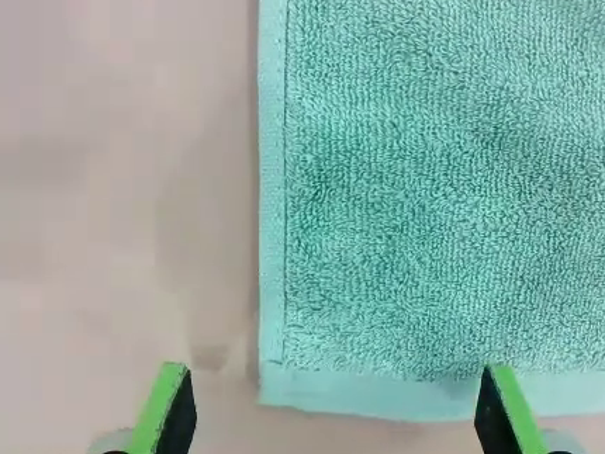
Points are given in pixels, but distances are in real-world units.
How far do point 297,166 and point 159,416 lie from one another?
7.3 cm

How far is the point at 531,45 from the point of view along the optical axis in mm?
124

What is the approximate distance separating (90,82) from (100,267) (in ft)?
0.181

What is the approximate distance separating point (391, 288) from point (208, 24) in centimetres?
8.9

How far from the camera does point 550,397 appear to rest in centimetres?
15.4

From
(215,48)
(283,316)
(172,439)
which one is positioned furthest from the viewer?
(283,316)

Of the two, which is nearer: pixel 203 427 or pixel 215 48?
pixel 215 48

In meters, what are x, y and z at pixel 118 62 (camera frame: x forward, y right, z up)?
(0.130, -0.051, 0.045)

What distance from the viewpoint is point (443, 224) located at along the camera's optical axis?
0.139m

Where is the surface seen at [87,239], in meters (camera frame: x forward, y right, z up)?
(0.145, -0.065, -0.004)

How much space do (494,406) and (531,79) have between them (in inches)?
3.45

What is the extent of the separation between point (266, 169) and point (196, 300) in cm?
4.5

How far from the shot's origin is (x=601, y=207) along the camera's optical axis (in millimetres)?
134

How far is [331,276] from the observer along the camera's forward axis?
14.4cm

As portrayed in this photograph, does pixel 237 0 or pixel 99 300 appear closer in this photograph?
pixel 237 0

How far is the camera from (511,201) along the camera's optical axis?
0.446 ft

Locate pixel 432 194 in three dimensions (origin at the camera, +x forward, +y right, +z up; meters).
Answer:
(0.136, 0.035, 0.009)

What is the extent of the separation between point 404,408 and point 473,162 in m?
0.082

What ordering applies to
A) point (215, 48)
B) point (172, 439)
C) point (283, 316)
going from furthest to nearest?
point (283, 316) → point (215, 48) → point (172, 439)

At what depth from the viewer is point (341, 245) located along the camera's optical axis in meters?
0.142

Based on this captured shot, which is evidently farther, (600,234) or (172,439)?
(600,234)

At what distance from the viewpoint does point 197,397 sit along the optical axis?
0.159 m

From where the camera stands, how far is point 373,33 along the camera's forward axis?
0.414 ft
